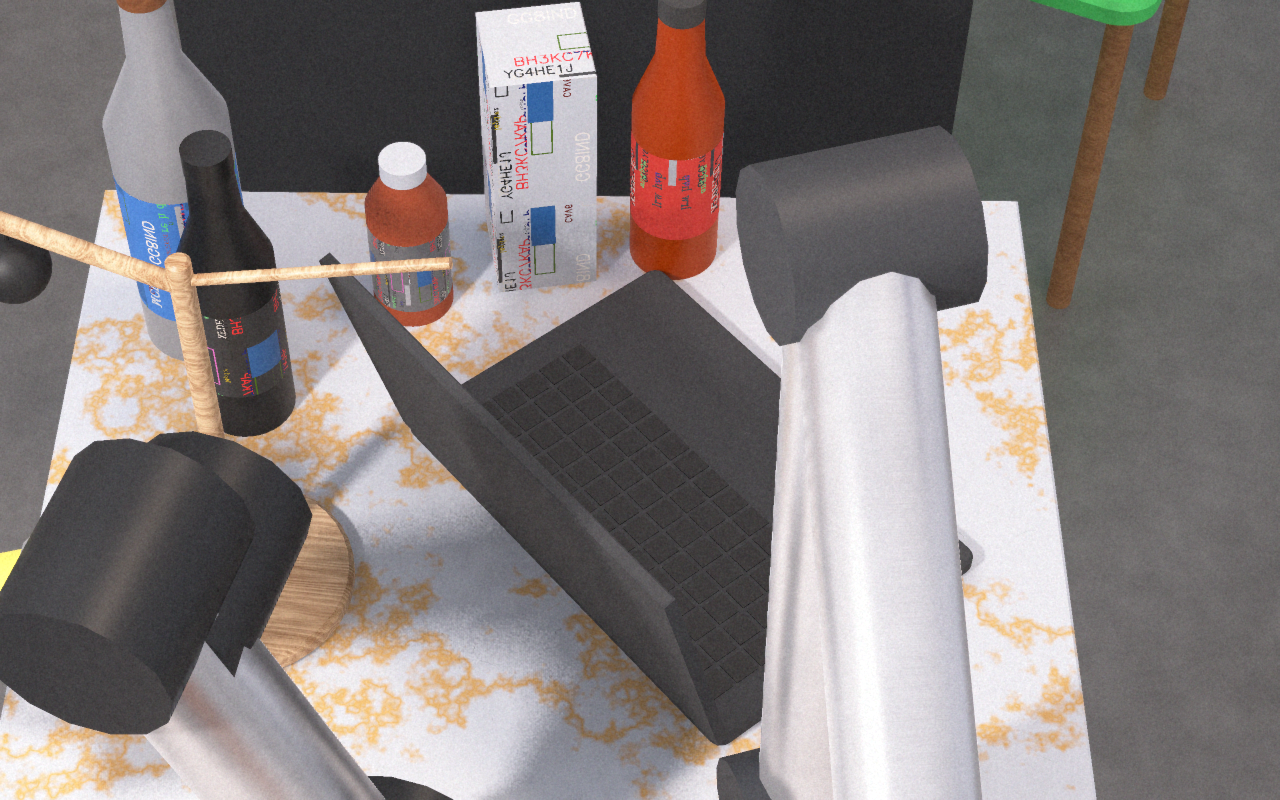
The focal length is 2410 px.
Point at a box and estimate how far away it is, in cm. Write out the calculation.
Location: (539, 144)
Edge pixels: (482, 149), (596, 144)
Apparent size = sqrt((596 - 482)^2 + (149 - 144)^2) = 114 px
Real size: about 7.3 cm
Distance = focal length * real size / apparent size = 2410 * 7.3 / 114 = 154.3 cm
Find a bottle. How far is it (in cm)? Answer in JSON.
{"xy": [237, 308], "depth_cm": 145.7}
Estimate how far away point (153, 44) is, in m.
1.404
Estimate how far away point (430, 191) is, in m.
1.542
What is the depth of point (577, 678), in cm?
144.0
